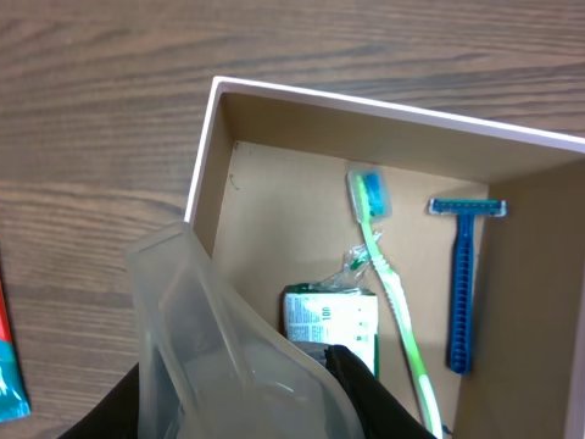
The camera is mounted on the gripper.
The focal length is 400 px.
Say whether the toothbrush at 390,287 is located less than 100 millimetres from the camera that shot this.
Options: Yes | No
No
How far off is the spot at 50,71 from whoever took this picture?
Options: 66 millimetres | 170 millimetres | 106 millimetres | 273 millimetres
273 millimetres
Is the spot at 16,309 more than 100 millimetres from where the picture was taken?
Options: Yes | No
Yes
Camera-wise, the spot at 61,133 or the spot at 574,355, which is closer?
Options: the spot at 574,355 | the spot at 61,133
the spot at 574,355
